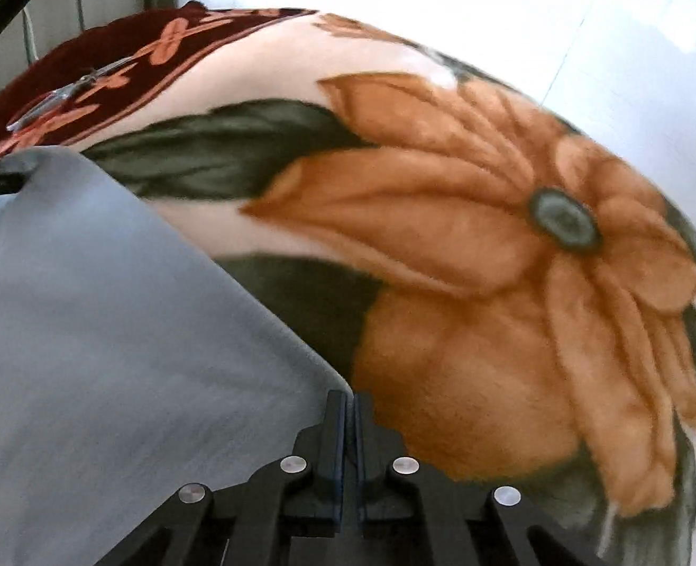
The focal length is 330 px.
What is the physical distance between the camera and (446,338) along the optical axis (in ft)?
0.467

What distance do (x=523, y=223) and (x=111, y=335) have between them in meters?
0.270

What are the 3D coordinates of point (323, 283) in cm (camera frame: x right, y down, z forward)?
(-1.1, 0.0, 15.0)

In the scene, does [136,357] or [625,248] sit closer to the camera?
[136,357]

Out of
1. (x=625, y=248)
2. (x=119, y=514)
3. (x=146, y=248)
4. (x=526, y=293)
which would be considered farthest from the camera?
(x=625, y=248)

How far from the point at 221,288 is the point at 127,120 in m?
0.255

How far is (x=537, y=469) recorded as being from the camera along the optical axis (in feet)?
0.344

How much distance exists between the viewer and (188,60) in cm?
30.5

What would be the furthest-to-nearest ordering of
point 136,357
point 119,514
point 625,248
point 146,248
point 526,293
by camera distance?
point 625,248 → point 526,293 → point 146,248 → point 136,357 → point 119,514

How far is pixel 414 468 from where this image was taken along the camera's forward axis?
0.234 ft

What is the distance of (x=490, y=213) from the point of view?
22.2 cm

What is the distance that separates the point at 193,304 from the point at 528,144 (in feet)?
1.048

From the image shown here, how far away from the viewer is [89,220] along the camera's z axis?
0.144 metres

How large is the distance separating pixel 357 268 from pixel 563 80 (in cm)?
51.0

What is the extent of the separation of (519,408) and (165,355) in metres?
0.152

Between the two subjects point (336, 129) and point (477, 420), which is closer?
point (477, 420)

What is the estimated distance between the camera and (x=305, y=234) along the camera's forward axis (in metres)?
0.170

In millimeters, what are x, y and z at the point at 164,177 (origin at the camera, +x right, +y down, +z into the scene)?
(-123, -74, 187)

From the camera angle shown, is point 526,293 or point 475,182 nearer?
point 526,293

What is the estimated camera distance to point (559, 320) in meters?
0.175

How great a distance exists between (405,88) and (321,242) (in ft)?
0.750

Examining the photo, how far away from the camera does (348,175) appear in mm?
219

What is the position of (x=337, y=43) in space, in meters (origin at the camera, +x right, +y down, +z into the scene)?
(-0.014, -0.303, 0.328)
